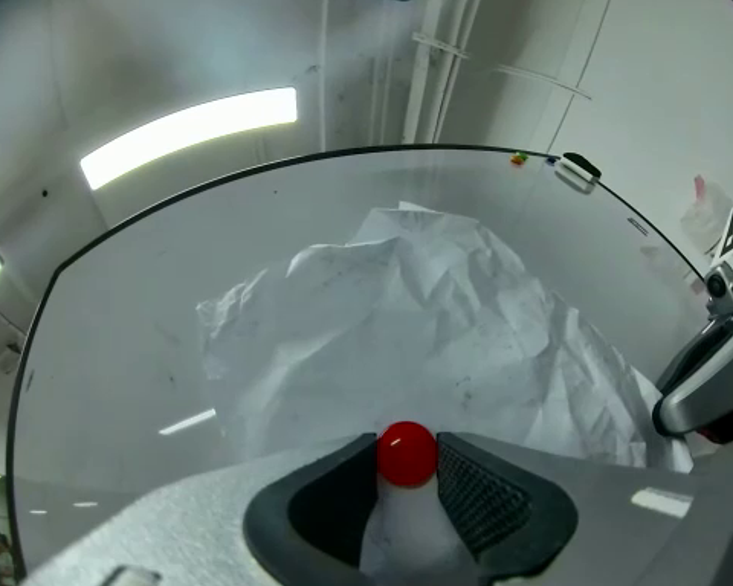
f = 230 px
The estimated depth of the spot at <364, 351> from the camera is 5.0 inches.
Between the red magnet at <405, 453> and the spot at <283, 185>, the lens is nearest to the red magnet at <405, 453>.
Measured from the camera, the farther of the spot at <484, 415> and the spot at <597, 275> is the spot at <597, 275>.
As the crow flies, the red magnet at <405, 453> to the spot at <211, 376> is 4.7 inches.
The distance between the lens and the spot at <313, 319> is 5.9 inches.
